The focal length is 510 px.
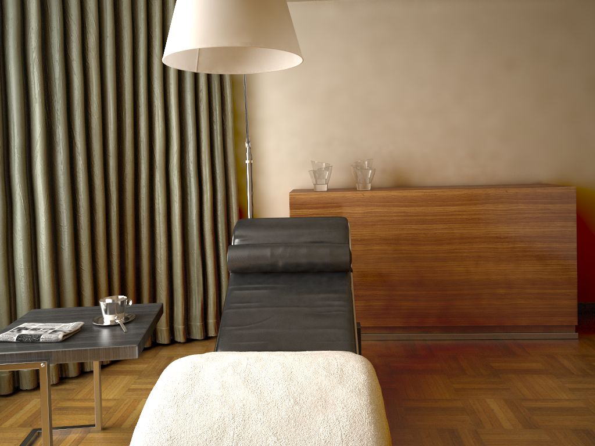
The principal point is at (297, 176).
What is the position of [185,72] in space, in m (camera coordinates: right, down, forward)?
(-0.68, -0.63, 3.11)

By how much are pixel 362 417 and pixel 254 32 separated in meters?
1.06

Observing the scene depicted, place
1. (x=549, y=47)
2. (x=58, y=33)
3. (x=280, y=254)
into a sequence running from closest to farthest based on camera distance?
(x=280, y=254)
(x=58, y=33)
(x=549, y=47)

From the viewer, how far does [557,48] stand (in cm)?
339

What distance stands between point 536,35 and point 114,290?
3.07 meters

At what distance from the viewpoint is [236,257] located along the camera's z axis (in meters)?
2.33

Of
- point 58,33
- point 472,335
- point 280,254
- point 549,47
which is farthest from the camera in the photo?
point 549,47

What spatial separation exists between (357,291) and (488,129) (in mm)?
1408

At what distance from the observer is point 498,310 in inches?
119

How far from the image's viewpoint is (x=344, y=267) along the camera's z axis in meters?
2.31

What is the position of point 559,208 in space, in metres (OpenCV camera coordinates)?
(1.53, 0.19, 2.99)

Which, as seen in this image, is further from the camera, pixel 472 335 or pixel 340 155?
pixel 340 155

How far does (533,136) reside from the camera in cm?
341

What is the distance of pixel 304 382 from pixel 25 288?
1.73 meters

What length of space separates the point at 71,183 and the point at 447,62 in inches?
96.3

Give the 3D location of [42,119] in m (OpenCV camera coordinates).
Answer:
(-1.25, -0.28, 2.51)

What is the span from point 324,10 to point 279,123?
82 centimetres

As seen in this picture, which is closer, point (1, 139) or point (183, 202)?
point (1, 139)

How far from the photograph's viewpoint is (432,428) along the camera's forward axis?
206 centimetres

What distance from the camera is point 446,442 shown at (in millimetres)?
1955

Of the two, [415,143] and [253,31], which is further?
[415,143]

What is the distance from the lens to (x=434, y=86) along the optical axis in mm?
3439

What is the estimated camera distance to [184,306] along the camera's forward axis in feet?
10.1
